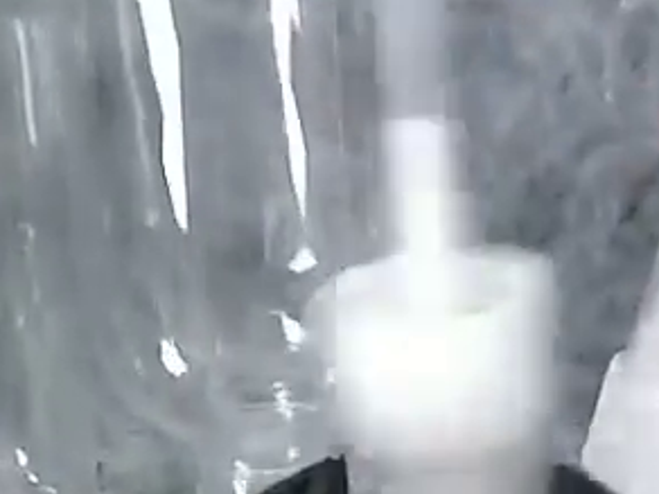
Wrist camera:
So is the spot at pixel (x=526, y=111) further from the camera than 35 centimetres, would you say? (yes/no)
No

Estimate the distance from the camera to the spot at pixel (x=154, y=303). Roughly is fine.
Approx. 16 centimetres

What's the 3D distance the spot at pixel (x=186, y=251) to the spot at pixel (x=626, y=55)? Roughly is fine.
Approx. 7 centimetres

